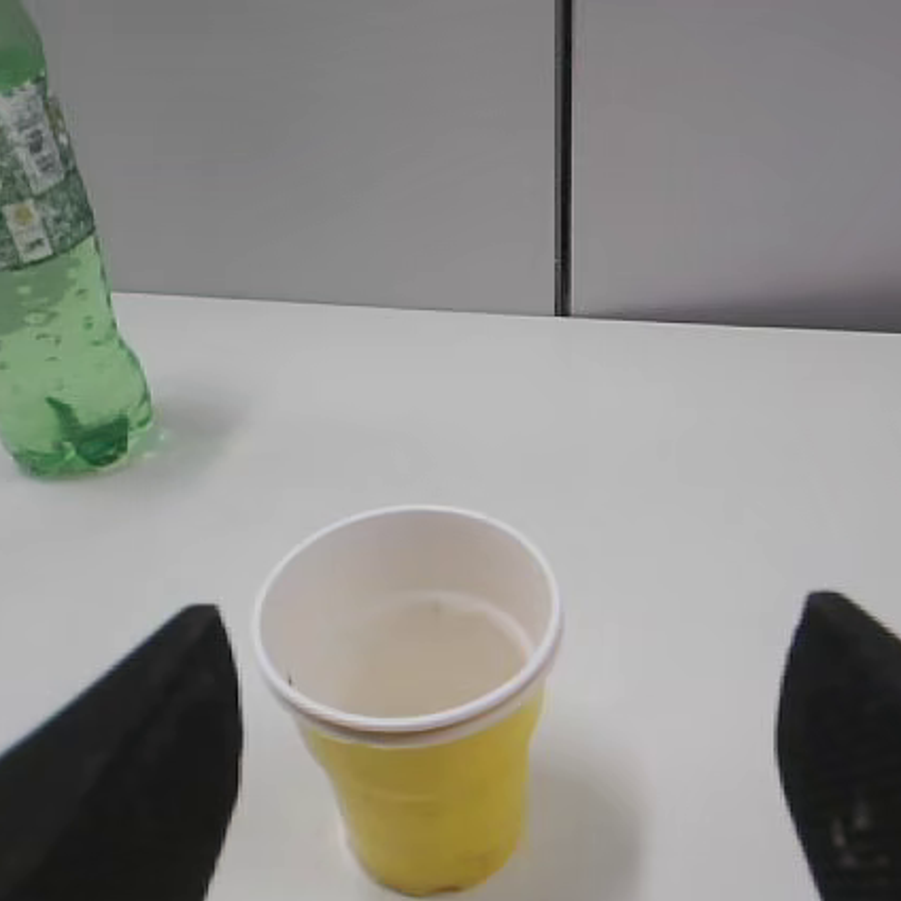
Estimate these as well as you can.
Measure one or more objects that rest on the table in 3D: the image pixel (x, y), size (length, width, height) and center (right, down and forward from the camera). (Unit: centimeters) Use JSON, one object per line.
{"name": "yellow and white cup", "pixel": [411, 649], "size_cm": [6.9, 6.8, 8.4], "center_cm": [-0.6, 6.9, 26.4]}

